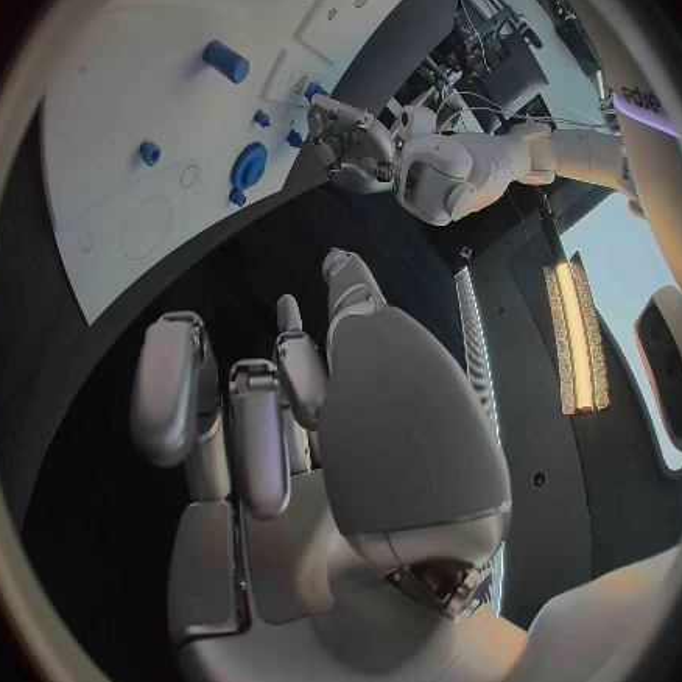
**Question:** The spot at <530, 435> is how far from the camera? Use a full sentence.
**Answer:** The z-distance from the camera to the spot at <530, 435> is 0.932 m.

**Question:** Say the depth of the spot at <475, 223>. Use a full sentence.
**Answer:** From the viewpoint of this photo, the spot at <475, 223> is 2.200 m away.

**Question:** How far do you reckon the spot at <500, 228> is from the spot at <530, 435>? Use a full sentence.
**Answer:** The spot at <500, 228> and the spot at <530, 435> sit about 2.198 m from each other.

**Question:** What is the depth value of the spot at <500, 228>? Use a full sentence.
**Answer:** The spot at <500, 228> is at a depth of 2.082 m.

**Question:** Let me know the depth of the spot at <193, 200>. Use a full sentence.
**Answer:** In camera coordinates, the spot at <193, 200> has a depth of 0.194 m.

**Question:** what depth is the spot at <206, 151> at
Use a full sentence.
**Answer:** Seen from the camera, the spot at <206, 151> lies at a depth of 0.161 m.

